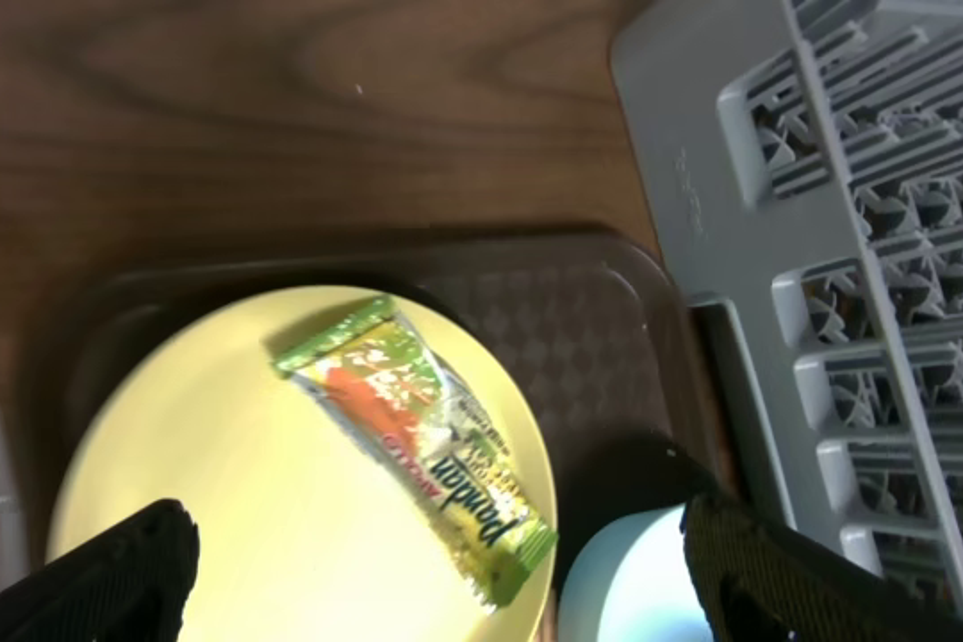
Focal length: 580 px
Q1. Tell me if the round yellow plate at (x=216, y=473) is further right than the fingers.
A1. no

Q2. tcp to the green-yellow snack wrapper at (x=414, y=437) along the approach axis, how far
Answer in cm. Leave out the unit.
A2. 12.8

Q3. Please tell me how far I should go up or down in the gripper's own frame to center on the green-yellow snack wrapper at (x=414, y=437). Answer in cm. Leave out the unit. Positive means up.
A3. -8.0

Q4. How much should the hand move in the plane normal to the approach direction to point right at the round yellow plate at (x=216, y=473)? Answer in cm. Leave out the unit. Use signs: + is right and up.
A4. (-8.2, -7.6)

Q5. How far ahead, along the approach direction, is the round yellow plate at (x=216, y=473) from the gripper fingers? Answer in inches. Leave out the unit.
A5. 4.0

